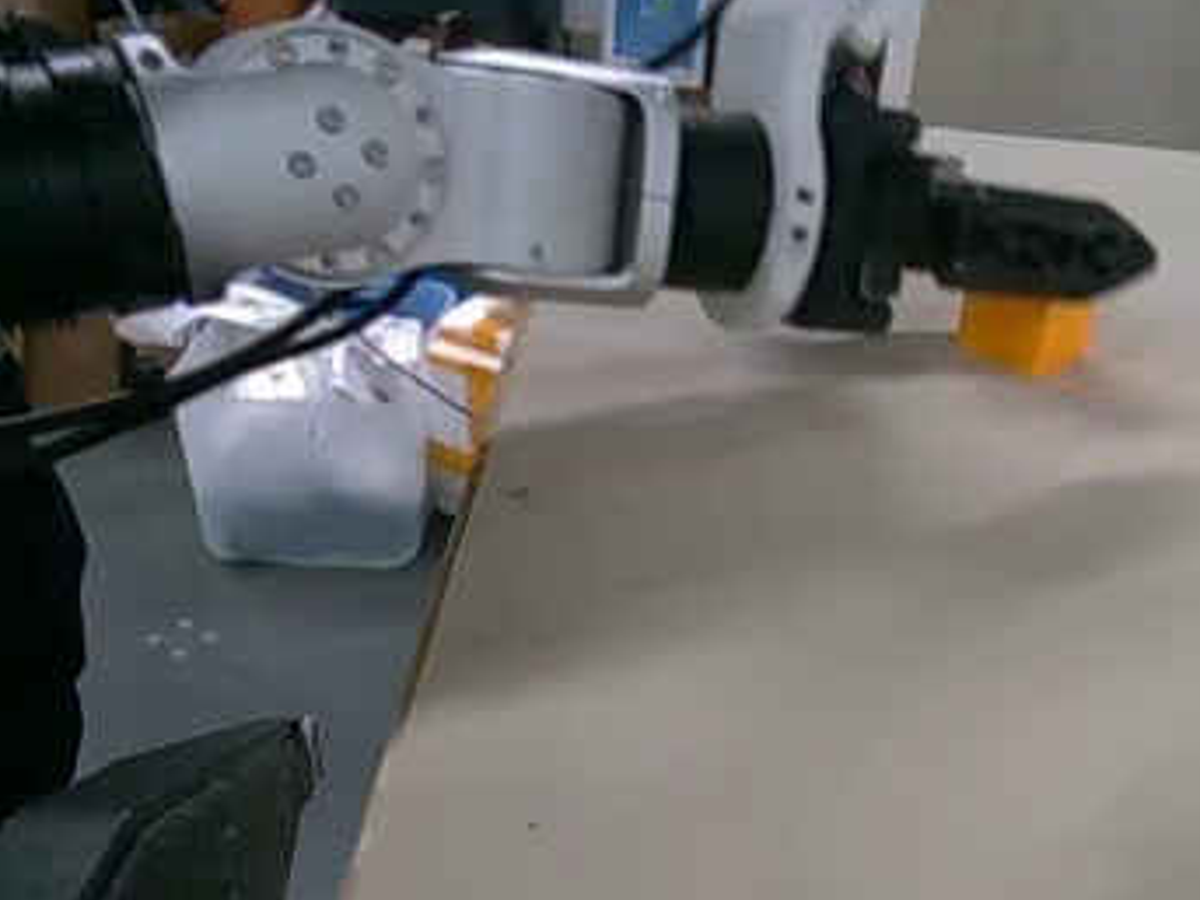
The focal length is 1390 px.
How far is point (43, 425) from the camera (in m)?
0.34
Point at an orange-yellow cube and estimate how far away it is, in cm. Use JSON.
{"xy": [1037, 337], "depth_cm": 42.6}
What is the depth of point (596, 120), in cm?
33.7
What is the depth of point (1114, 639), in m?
0.31
